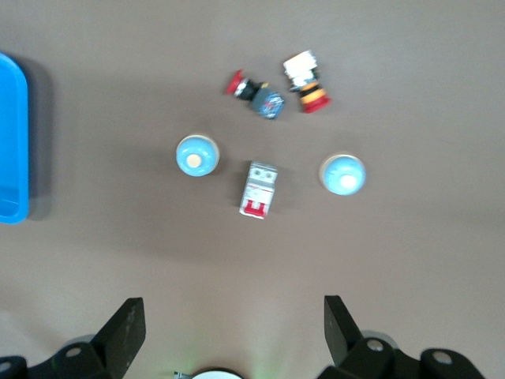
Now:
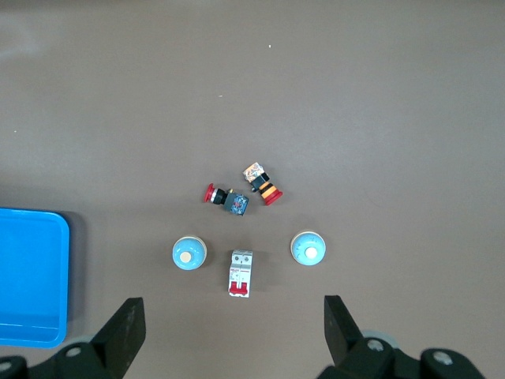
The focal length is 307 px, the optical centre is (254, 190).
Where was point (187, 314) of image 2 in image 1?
[186, 224]
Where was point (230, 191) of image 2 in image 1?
[262, 85]
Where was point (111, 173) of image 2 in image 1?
[103, 29]
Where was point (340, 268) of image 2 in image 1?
[372, 203]
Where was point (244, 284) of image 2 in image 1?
[261, 205]
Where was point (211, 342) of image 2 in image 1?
[209, 256]
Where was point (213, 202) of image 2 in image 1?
[238, 96]
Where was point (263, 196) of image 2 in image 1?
[303, 100]
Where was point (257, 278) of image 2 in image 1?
[276, 198]
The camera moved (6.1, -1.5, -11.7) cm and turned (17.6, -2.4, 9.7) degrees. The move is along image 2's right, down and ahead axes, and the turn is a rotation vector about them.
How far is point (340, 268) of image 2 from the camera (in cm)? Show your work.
Same point in image 1: (372, 203)
Lens distortion: small
Corrected for the turn = (372, 203) rotated by (-17.6, 2.4, -9.7) degrees = (403, 279)
Shift in x = 403 - 340 = 63 px
Pixels from centre = 403 - 254 = 149 px
Depth = (focal length × move right - pixels from centre × move ahead) / shift = (307 × 6.1 - 149 × (-11.7)) / 63 = (1872.7 - (-1743.3)) / 63 = 3616 / 63 = 57.4 cm
